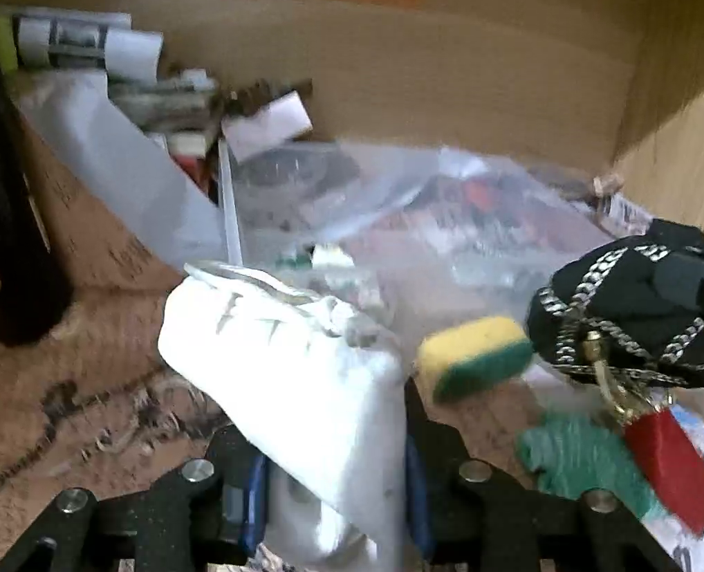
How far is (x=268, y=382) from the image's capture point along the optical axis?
0.275 feet

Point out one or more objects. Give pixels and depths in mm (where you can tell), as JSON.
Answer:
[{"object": "wooden shelf wall", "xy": [407, 38], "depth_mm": 376}, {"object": "red tag", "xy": [673, 470]}, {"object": "white drawstring cloth pouch", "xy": [297, 384], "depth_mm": 84}, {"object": "yellow-green sponge", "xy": [473, 356], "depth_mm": 212}]

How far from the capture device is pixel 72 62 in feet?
0.707

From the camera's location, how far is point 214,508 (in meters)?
0.070

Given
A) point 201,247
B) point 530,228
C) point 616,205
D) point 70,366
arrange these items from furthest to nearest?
1. point 616,205
2. point 530,228
3. point 201,247
4. point 70,366

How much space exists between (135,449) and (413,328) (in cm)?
15.9

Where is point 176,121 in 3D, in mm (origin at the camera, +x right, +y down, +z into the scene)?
(-129, -122, 278)

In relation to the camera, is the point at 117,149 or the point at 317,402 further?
the point at 117,149

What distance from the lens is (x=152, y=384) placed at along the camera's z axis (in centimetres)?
21.0

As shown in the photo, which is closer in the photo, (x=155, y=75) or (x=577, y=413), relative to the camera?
(x=577, y=413)

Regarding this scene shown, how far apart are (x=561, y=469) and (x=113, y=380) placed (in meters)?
0.239

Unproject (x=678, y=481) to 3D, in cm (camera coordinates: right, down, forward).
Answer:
(16.7, 9.9, 15.1)

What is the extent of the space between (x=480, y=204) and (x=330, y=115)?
178mm

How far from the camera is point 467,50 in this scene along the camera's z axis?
0.392 meters

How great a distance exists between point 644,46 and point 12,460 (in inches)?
28.79

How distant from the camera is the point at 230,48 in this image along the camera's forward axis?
34.9 cm

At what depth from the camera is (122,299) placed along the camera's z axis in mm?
256

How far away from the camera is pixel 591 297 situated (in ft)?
0.496
